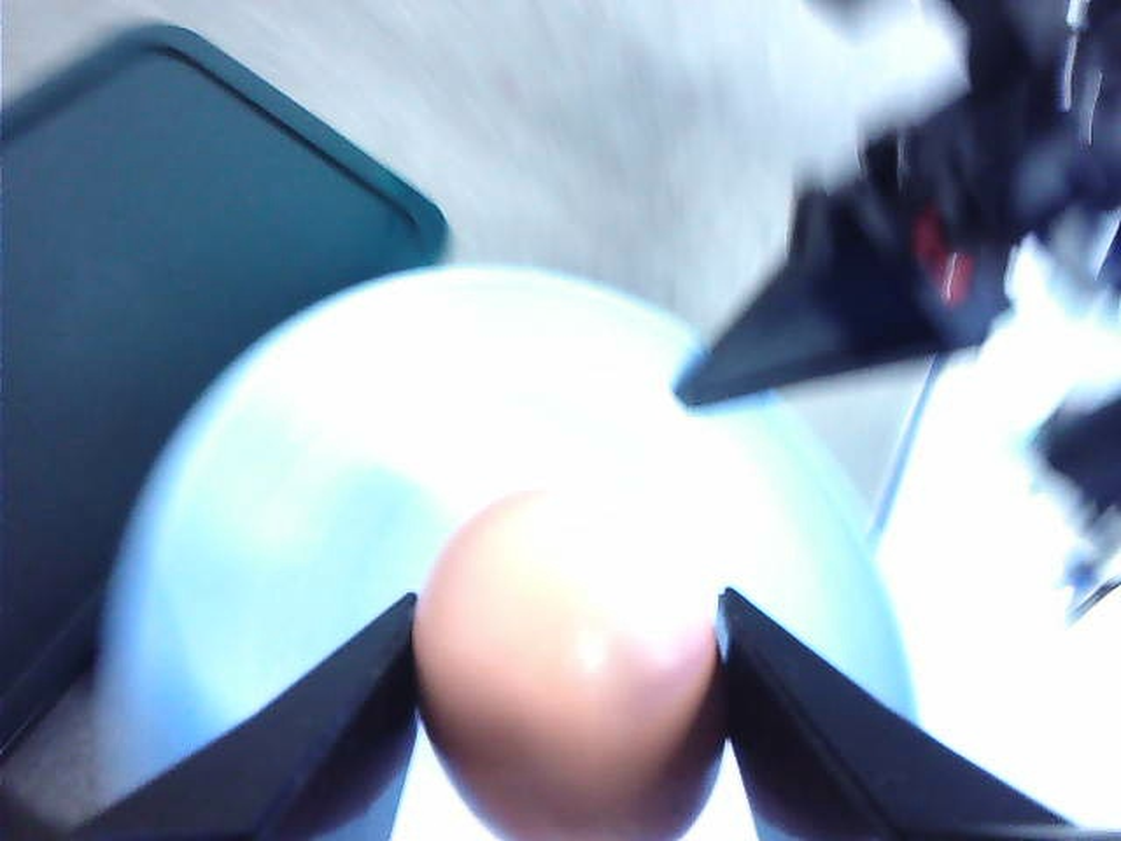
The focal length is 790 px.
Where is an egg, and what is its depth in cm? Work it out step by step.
Pixel: (566, 638)
Edges: (419, 677), (717, 656)
Apparent size = sqrt((717 - 419)^2 + (677 - 656)^2) = 299 px
Physical size: about 3.9 cm
Distance = focal length * physical size / apparent size = 790 * 3.9 / 299 = 10.3 cm
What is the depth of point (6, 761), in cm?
22.4
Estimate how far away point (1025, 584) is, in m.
0.35
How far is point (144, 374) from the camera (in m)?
0.28
